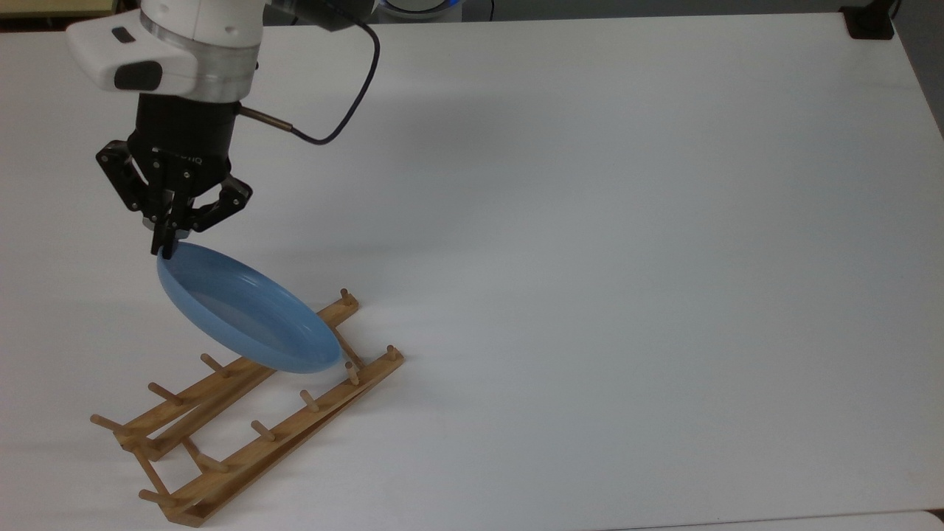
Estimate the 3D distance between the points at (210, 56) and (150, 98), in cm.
6.7
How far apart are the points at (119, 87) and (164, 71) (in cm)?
3.2
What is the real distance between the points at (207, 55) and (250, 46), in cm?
3.4
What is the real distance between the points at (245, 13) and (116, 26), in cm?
9.1
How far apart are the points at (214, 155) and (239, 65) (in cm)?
8.6
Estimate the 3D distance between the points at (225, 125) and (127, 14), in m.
0.10
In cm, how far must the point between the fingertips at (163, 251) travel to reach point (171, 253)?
1.3
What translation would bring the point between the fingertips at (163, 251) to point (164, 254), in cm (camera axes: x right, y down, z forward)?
0.6, 0.3, -1.2
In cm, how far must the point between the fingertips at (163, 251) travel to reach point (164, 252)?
1.4
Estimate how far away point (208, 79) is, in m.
0.49
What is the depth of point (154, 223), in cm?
59.2
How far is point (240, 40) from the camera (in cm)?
48.5
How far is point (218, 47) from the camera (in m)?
0.48
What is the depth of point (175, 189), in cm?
57.3
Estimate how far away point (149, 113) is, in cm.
51.1
